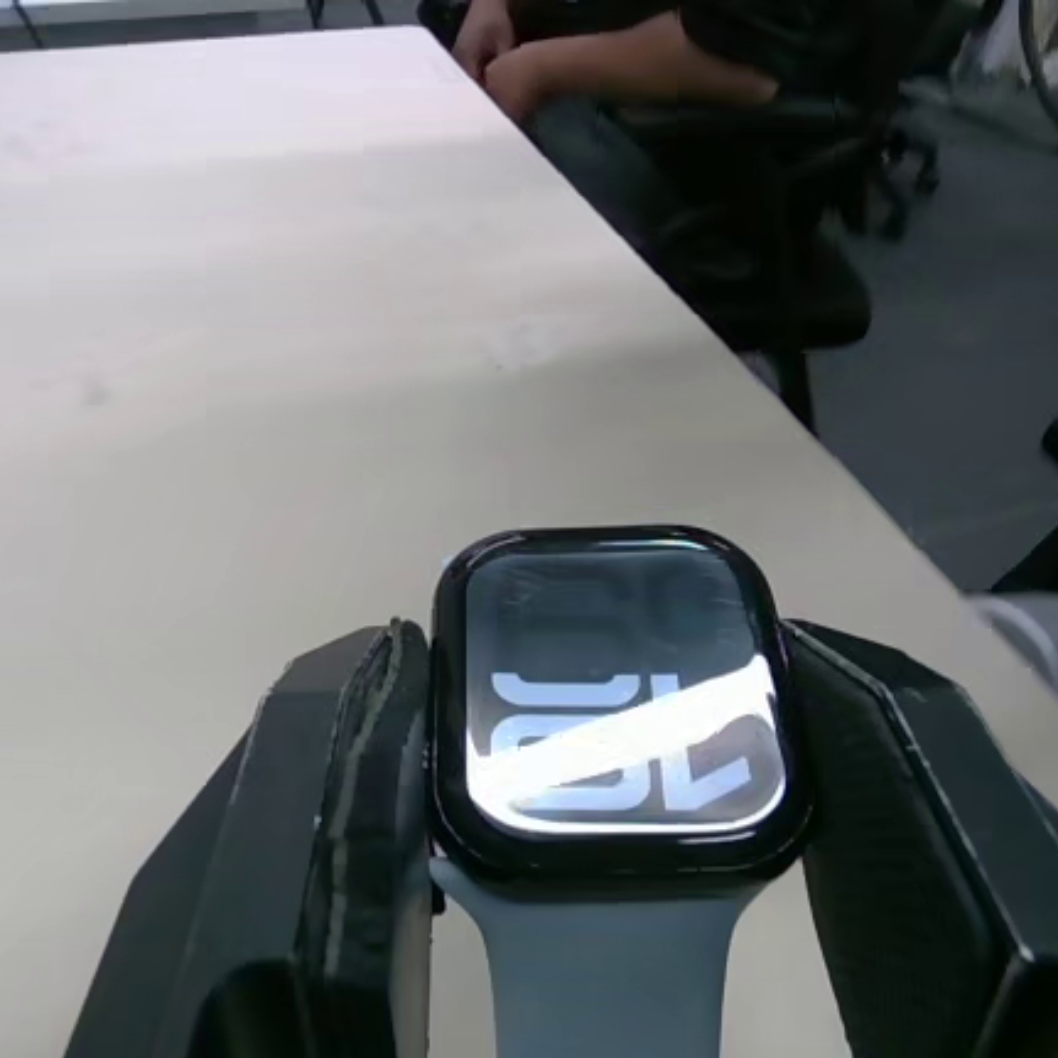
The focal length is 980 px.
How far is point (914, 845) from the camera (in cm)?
6.6
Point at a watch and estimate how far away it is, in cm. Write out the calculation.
Location: (622, 799)
Opposite edges: (443, 851), (799, 851)
Size in pixels = 799 - 443 = 356 px
Physical size ≈ 3.0 cm
Distance = focal length * physical size / size in pixels = 980 * 3.0 / 356 = 8.3 cm
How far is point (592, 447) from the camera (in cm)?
28.9
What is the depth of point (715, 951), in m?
0.084
